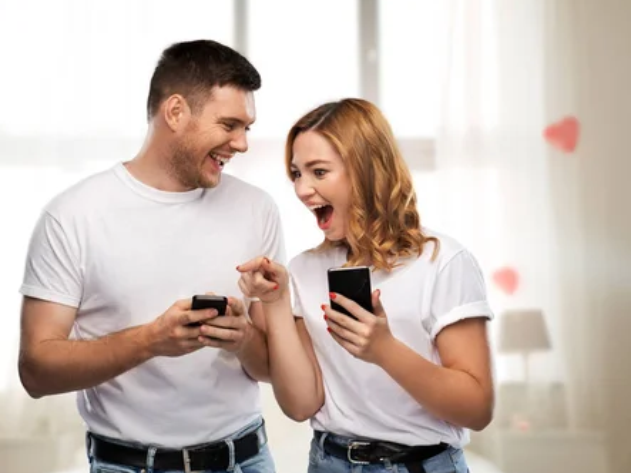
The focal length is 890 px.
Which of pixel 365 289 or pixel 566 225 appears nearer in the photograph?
pixel 365 289

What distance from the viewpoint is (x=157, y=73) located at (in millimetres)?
1800

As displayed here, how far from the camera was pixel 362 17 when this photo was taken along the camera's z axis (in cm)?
349

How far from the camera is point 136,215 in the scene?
164 centimetres

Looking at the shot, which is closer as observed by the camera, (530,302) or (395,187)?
(395,187)

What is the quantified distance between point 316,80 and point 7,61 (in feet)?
3.83

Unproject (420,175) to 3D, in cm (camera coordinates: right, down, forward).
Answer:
(40, -23, 337)

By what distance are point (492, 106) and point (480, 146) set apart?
0.17 meters

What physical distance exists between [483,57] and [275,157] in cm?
91

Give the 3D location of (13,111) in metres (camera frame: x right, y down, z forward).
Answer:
(-1.13, -0.47, 3.34)

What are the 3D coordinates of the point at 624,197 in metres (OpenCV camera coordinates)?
(1.19, -0.15, 3.43)

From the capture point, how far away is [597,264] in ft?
11.1

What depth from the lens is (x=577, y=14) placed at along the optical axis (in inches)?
138

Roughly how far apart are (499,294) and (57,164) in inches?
67.4

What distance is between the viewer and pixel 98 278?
5.19ft

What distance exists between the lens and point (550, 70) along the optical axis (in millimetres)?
3472

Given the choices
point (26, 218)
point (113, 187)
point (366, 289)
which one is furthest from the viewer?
point (26, 218)

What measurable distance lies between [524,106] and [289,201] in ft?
3.27

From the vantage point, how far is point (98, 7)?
3.39 metres

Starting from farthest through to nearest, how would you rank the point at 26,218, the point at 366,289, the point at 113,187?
the point at 26,218, the point at 113,187, the point at 366,289

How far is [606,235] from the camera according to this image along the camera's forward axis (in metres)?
3.40

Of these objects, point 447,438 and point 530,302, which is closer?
point 447,438

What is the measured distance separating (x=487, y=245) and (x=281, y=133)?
0.89 m
